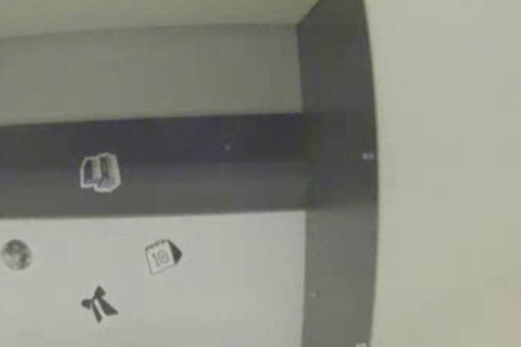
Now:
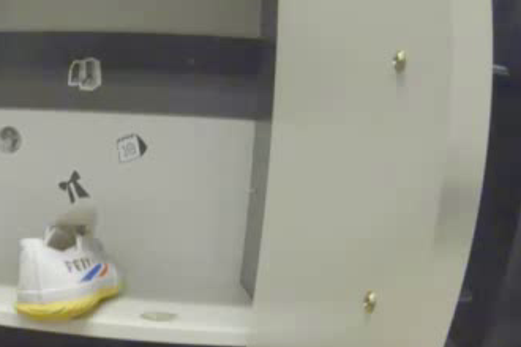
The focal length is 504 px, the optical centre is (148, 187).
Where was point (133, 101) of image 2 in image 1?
[161, 201]
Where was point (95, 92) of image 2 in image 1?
[114, 193]
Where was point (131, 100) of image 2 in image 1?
[159, 199]
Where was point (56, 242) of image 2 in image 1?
out of view
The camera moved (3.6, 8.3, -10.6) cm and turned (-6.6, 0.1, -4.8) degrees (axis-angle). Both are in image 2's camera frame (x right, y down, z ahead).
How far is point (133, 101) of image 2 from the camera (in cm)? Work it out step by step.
Match in image 1: (161, 201)
Lens distortion: too large to triangulate
Depth ≈ 65.3 cm
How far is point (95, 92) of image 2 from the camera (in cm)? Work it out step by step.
Match in image 1: (114, 193)
Lens distortion: too large to triangulate
Depth ≈ 65.6 cm
